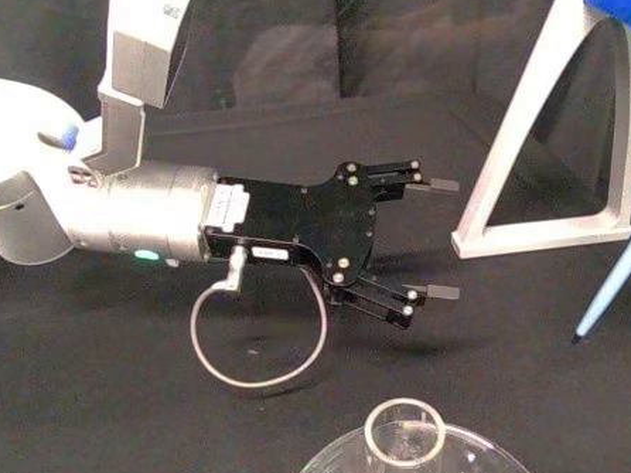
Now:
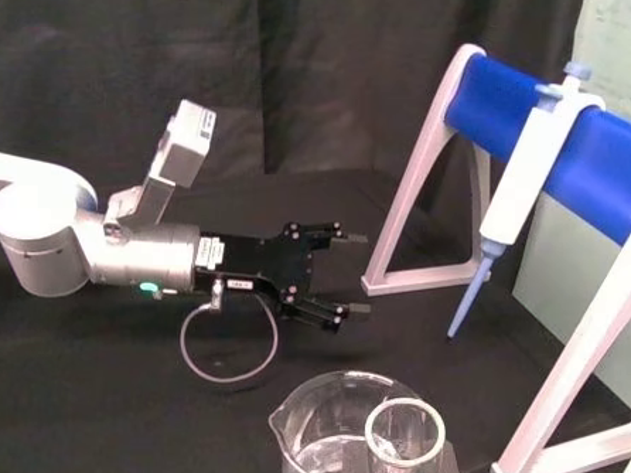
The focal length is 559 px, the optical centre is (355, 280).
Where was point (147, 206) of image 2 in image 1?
[117, 139]
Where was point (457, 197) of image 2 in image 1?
[585, 124]
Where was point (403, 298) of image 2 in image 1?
[510, 262]
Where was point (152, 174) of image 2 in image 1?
[102, 89]
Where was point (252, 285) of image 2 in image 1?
[288, 254]
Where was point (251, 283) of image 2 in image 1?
[285, 252]
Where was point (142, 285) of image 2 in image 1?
[137, 253]
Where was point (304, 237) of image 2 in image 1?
[366, 182]
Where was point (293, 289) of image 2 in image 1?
[344, 263]
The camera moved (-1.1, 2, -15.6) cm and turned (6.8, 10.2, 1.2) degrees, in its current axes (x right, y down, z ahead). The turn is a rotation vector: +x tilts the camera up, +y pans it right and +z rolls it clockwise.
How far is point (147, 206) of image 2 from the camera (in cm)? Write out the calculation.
Same point in image 1: (117, 139)
Lens distortion: small
Without the rotation = (117, 139) rotated by (-6.8, -10.2, -1.2) degrees = (-7, 204)
Disparity in x = -7 - 147 = -154 px
Pixels from centre = -7 - 355 = -362 px
Depth = (focal length * move right - pixels from centre * move ahead) / disparity = (559 * (-1.1) - (-362) * (-15.6)) / (-154) = (-614.9 - 5647.2) / (-154) = -6262.1 / (-154) = 40.7 cm
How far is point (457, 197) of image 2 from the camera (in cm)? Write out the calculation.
Same point in image 1: (585, 124)
Lens distortion: small
Without the rotation = (585, 124) rotated by (-6.8, -10.2, -1.2) degrees = (469, 197)
Disparity in x = 469 - 457 = 12 px
Pixels from centre = 469 - 355 = 114 px
Depth = (focal length * move right - pixels from centre * move ahead) / disparity = (559 * (-1.1) - 114 * (-15.6)) / 12 = (-614.9 - (-1778.4)) / 12 = 1163.5 / 12 = 97.0 cm
